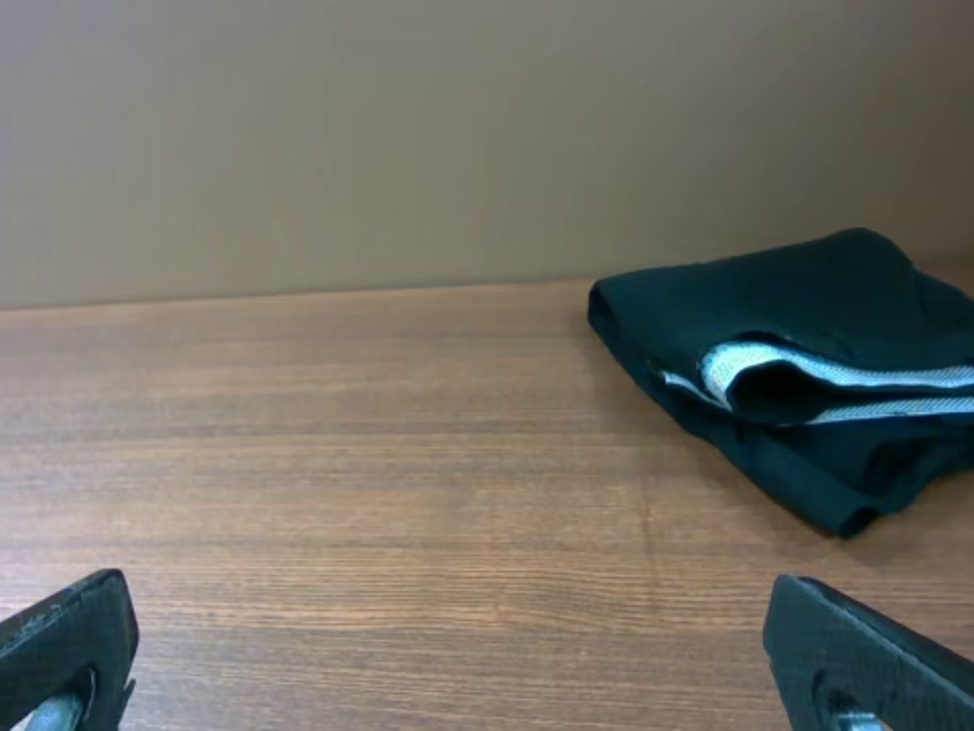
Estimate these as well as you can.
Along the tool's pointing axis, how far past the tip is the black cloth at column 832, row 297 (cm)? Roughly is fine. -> Approx. 34cm.
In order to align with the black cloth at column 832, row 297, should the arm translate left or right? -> Right.
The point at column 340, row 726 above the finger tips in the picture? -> No.
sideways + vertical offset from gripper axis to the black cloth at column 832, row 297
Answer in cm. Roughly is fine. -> 24cm to the right, 7cm down.
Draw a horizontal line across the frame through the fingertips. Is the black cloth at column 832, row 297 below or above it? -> Above.
